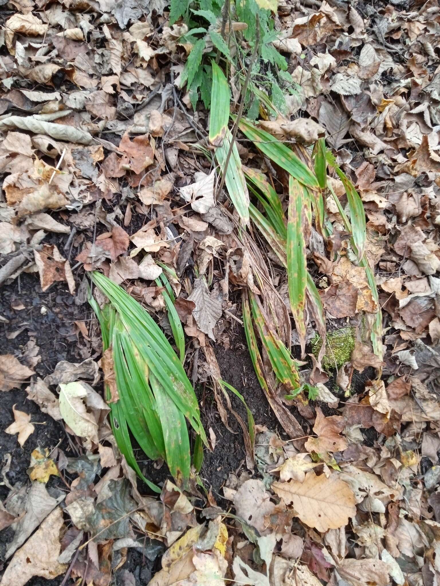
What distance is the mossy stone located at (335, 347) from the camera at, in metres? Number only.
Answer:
0.706
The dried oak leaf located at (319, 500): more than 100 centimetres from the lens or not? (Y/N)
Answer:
N.
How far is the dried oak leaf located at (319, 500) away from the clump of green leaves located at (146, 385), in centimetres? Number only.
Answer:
31.3
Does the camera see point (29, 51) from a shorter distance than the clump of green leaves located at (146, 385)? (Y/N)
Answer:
N.
